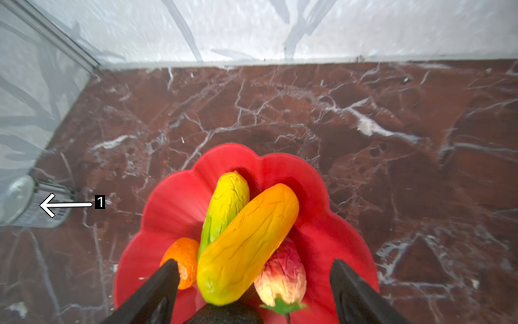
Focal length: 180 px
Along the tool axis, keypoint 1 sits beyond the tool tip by 0.179 m.
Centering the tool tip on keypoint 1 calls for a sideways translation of 0.339 m to the left.
